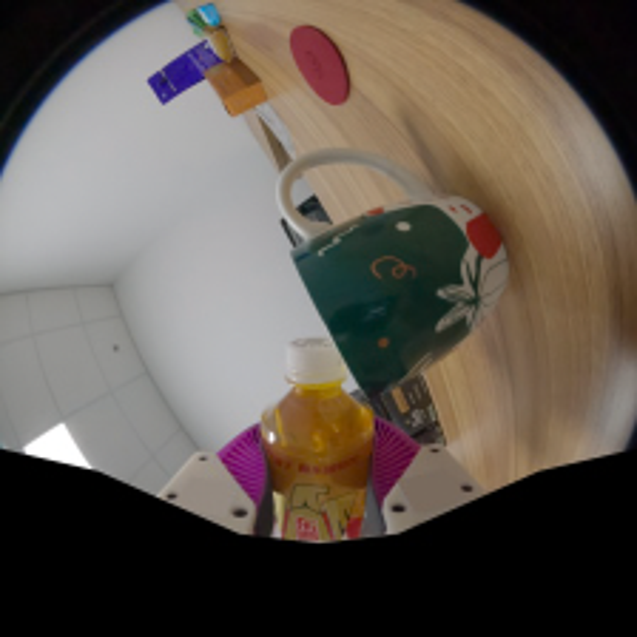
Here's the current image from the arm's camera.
Q: the depth at the dark green mug @ (385, 271)?
A: Roughly 82 mm
Q: Check whether the distance from the camera to the spot at pixel (518, 308) is below 80 mm. Yes or no?
A: No
Q: Which is farther from the spot the photo was taken from, the spot at pixel (265, 166) or the spot at pixel (484, 226)?
A: The spot at pixel (265, 166)
Q: Which is farther from the spot the photo was taken from, the spot at pixel (322, 291) or the spot at pixel (248, 445)?
A: The spot at pixel (248, 445)
Q: In this picture, how far from the camera is the spot at pixel (300, 135)?
A: Roughly 329 mm
Q: Distance of the spot at pixel (419, 160) from the lens?
A: Roughly 124 mm
Q: How far is the spot at pixel (322, 291) located from the dark green mug @ (385, 271)?
A: Roughly 22 mm
